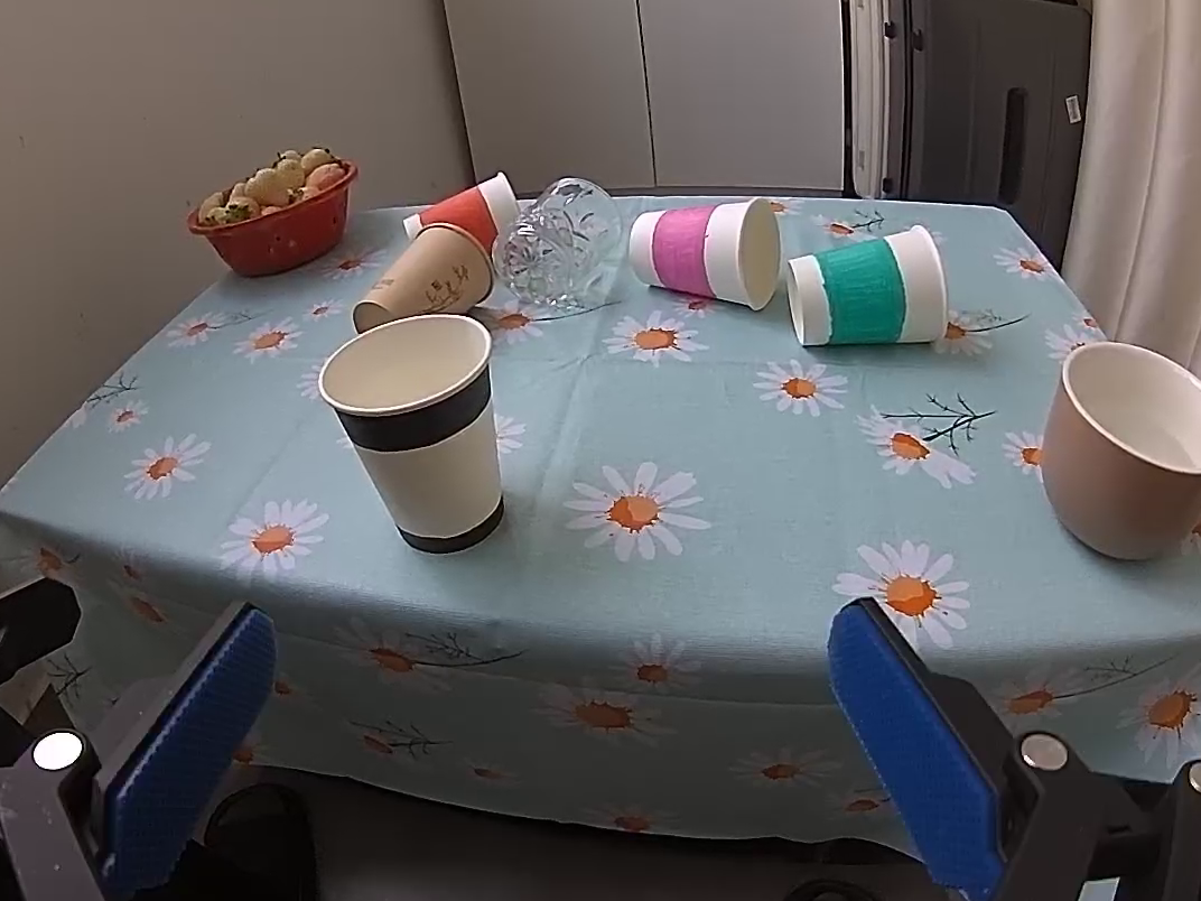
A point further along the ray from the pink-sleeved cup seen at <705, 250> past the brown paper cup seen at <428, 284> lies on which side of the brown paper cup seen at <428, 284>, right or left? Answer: left
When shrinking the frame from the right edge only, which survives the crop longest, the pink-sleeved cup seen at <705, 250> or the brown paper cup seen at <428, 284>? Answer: the brown paper cup
